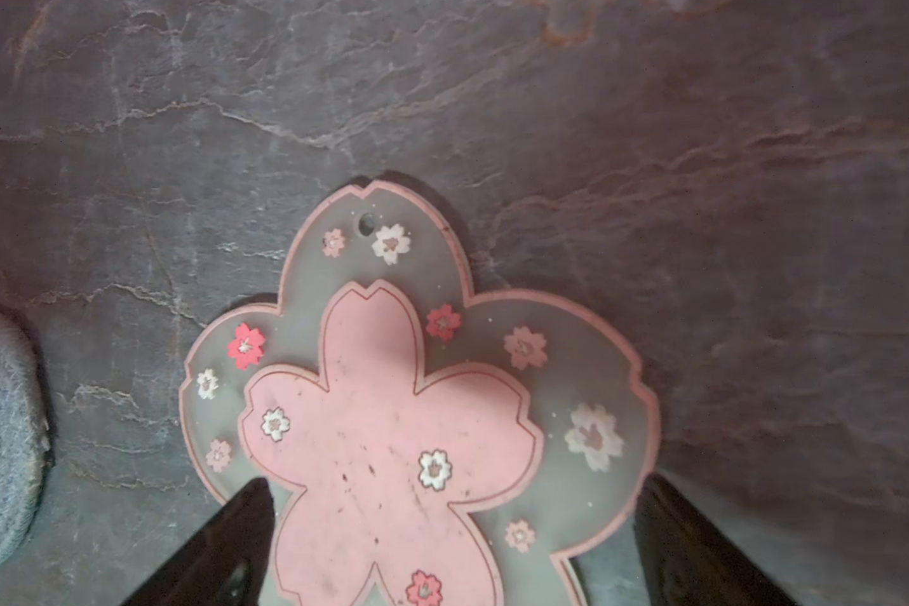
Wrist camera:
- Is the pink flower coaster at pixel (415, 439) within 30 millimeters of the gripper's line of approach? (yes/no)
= Yes
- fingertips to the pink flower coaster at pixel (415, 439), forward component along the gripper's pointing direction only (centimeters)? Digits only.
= 2.8
